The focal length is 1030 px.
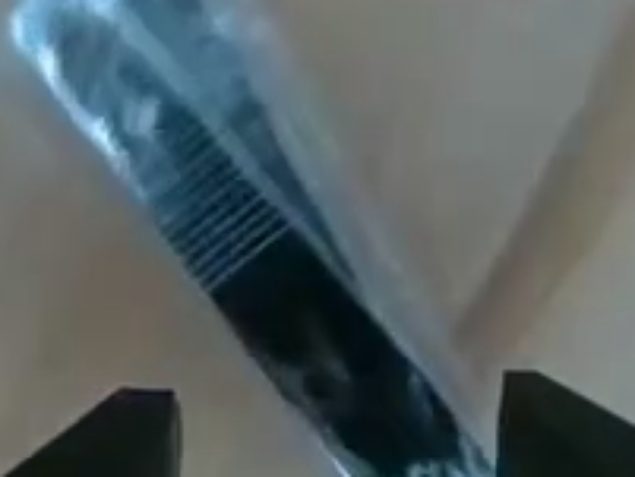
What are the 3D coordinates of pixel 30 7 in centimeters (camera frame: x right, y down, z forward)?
(-3.1, -2.5, 10.8)

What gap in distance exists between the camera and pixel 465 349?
0.128 meters

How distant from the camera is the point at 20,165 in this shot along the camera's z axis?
0.112m

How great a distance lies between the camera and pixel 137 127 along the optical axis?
11.0cm

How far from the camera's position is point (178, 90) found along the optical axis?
4.31 inches

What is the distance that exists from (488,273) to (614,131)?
23 mm

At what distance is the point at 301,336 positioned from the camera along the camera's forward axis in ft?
0.380

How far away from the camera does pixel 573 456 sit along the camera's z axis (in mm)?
88

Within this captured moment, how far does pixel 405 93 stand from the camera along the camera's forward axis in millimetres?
119

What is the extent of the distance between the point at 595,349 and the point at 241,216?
0.165ft

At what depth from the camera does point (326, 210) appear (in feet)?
0.389

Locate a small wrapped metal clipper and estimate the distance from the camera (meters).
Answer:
(247,251), 0.113 meters

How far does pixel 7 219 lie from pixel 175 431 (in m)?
0.036

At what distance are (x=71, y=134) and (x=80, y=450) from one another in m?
0.042

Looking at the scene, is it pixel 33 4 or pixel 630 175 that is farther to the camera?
pixel 630 175

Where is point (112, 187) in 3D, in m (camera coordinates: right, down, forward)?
(-0.023, -0.006, 0.114)
